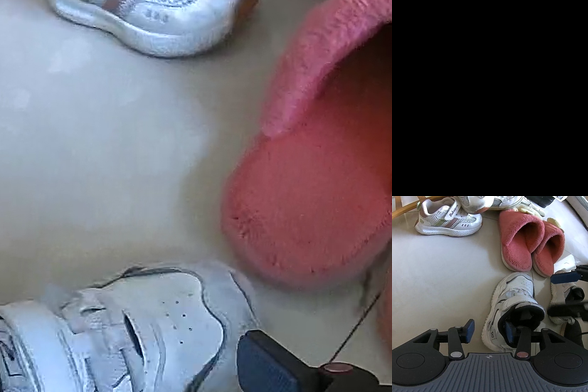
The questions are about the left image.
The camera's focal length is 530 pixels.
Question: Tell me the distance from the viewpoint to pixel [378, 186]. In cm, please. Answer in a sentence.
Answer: In this image, the depth of pixel [378, 186] is roughly 21.6 cm.

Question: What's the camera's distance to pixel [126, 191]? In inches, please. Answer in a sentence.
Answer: From the lens, pixel [126, 191] is about 11.1 in away.

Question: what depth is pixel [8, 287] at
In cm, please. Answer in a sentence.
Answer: From the viewpoint of this photo, pixel [8, 287] is 27.5 cm away.

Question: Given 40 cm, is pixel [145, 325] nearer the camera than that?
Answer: Yep

